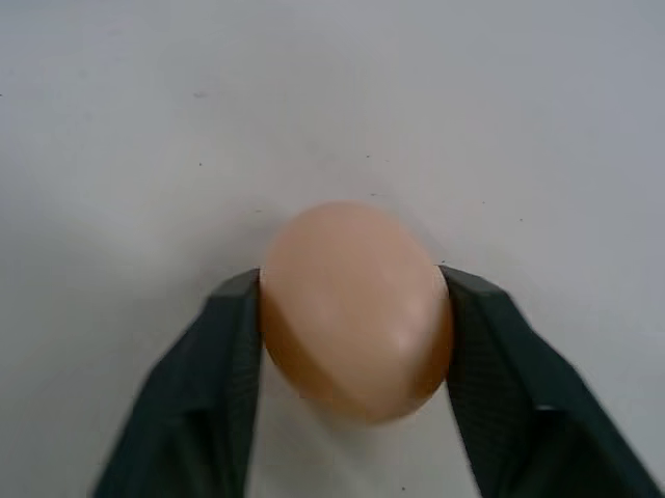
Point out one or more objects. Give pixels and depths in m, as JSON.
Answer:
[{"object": "smooth tan-orange loose egg", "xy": [355, 310], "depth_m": 0.076}]

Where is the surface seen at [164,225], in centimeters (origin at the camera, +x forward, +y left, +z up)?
(12.8, 5.1, 0.7)

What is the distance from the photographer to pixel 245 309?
0.244 ft

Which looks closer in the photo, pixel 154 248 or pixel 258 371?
pixel 258 371

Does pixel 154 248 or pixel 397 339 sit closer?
pixel 397 339

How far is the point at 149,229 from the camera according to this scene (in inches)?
4.99

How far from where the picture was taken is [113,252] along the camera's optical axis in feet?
0.40

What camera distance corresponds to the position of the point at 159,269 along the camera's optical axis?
11.8 cm

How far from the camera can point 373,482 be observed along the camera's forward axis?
8.4cm

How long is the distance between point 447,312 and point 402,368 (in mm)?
15

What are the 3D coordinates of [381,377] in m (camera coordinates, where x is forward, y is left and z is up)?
(0.075, -0.010, -0.024)

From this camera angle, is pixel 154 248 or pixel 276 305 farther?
pixel 154 248

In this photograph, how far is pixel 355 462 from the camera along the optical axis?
0.09 m

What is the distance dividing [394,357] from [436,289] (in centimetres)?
1.7

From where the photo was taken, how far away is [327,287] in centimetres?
7.8

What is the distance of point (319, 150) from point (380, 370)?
9.5 centimetres

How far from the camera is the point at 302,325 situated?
0.08 metres

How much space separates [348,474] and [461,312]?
4.1 cm
